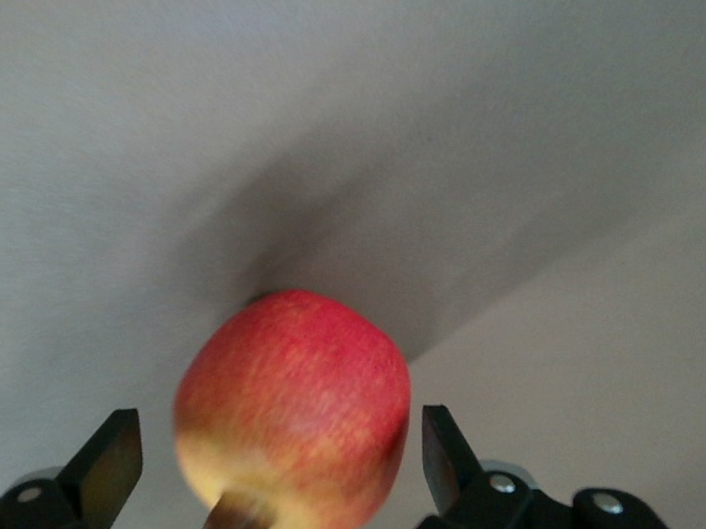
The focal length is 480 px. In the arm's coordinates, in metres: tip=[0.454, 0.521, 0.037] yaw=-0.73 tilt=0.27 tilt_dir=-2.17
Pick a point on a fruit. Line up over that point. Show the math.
Fruit: at (292, 403)
Going straight down, the gripper lands at: (281, 415)
Gap right in the picture ≈ 0.004 m
Gap up in the picture ≈ 0.029 m
Picture right, in the arm's axes = (cos(yaw), sin(yaw)) = (cos(-0.73), sin(-0.73)) = (0.745, -0.667)
Picture up, in the arm's axes = (-sin(yaw), cos(yaw)) = (0.667, 0.745)
Move = gap right × picture right + gap up × picture up = 0.004 × (0.745, -0.667) + 0.029 × (0.667, 0.745) = (0.022, 0.019) m
Goal = tip + move = (0.454, 0.521) + (0.022, 0.019) = (0.476, 0.540) m
Length of the move = √(0.022² + 0.019²) = 0.029 m
Already lined up (within 0.02 m)? 0.029 ≥ 0.02, so no
